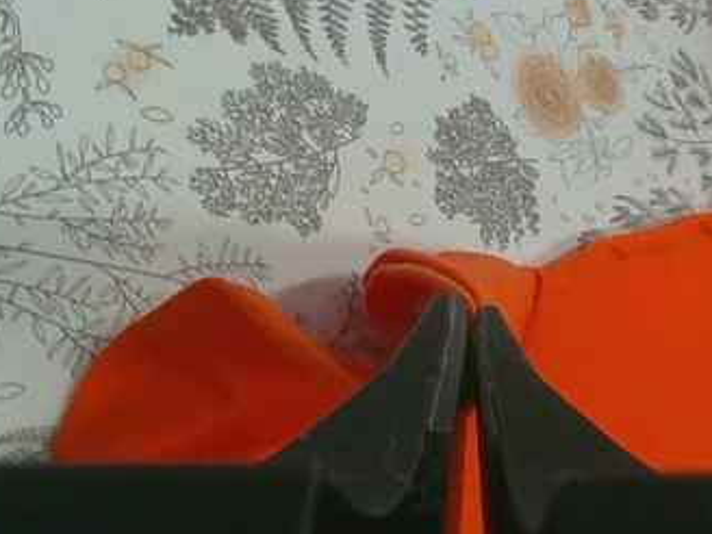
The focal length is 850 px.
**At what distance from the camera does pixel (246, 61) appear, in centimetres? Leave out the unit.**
28.5

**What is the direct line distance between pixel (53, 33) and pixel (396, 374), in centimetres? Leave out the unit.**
18.9

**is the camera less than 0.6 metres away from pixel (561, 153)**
Yes.

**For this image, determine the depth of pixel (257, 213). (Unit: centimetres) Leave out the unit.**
27.6

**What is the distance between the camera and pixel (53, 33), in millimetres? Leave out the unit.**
252

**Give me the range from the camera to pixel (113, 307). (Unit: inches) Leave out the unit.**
9.7

